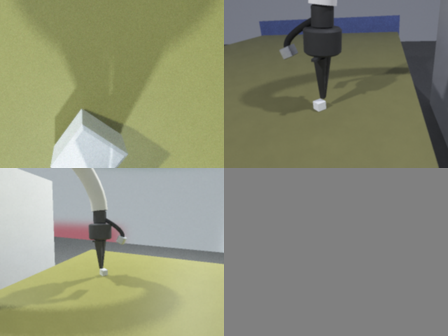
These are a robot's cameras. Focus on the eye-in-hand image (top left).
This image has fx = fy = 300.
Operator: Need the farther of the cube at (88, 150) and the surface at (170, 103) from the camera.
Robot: The surface at (170, 103).
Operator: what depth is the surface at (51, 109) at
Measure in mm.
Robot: 124 mm.
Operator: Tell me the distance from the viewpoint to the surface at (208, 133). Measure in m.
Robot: 0.134 m.
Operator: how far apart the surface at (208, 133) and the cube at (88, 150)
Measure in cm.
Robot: 5.7 cm.
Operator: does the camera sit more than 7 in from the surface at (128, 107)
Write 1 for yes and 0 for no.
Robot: 0
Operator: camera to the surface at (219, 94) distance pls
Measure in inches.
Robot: 5.1 in.
